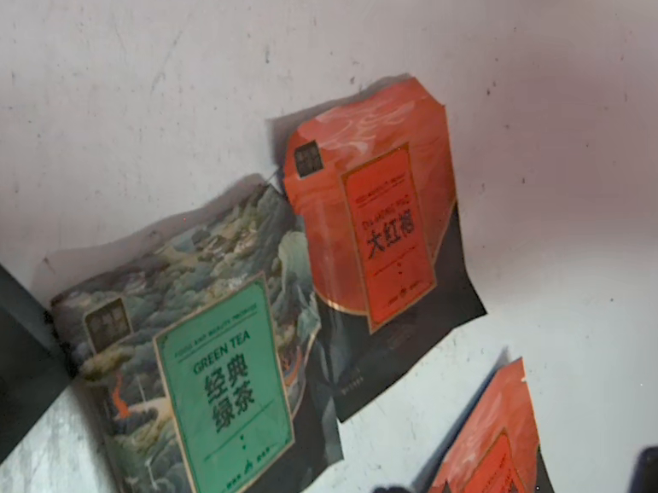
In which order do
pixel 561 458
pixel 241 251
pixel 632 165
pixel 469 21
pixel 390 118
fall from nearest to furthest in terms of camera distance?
pixel 241 251 < pixel 390 118 < pixel 469 21 < pixel 561 458 < pixel 632 165

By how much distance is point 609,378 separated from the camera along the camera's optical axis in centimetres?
35.9

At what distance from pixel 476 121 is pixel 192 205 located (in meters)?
0.142

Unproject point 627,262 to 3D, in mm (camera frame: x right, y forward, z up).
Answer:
(153, 376, -6)

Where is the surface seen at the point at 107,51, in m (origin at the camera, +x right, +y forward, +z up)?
(-0.050, 0.122, 0.042)

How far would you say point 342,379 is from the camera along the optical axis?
191 millimetres

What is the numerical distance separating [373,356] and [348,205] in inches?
1.90

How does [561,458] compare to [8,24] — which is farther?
[561,458]

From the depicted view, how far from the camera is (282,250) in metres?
0.162

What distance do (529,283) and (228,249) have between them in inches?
7.00

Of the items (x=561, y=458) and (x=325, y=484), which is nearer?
(x=325, y=484)

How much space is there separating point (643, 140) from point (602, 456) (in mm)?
165

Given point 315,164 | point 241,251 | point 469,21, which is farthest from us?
point 469,21

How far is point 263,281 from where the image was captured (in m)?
0.155

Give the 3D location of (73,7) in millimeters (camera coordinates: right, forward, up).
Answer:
(-56, 114, 50)

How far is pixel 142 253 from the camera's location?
0.134 metres

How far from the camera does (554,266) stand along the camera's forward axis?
1.007ft

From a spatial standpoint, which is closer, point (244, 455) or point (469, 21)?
point (244, 455)

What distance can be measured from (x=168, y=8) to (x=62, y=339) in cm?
7.9

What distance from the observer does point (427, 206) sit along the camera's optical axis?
215mm

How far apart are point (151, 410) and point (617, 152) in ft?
1.013

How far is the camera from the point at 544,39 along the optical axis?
0.951 ft

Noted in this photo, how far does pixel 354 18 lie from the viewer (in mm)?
190
